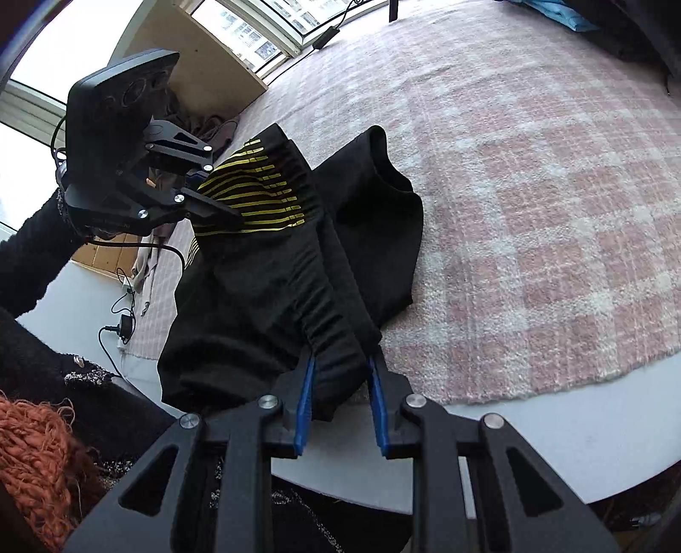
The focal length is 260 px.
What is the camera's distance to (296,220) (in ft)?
0.487

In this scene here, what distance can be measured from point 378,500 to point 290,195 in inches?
7.27

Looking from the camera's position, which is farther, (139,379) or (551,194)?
(139,379)

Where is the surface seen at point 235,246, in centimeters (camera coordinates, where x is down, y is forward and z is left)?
(-2.3, 15.7, 6.8)

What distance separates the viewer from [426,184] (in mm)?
143

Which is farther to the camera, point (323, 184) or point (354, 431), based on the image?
point (323, 184)

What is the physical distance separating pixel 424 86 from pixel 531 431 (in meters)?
0.248

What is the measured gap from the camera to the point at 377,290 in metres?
0.132

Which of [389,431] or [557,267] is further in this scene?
[557,267]

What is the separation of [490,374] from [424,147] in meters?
0.141

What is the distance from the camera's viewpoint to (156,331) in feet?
1.246

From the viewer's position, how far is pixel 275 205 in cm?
15.0

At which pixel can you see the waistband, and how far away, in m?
[327,314], 0.115 m

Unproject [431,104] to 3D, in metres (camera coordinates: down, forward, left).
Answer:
(-0.137, 0.158, -0.069)

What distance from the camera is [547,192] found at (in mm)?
97

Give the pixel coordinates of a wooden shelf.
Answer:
(204, 51)

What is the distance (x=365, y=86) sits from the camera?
0.711 ft

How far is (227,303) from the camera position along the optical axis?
154 millimetres

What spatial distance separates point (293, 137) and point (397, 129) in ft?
0.473
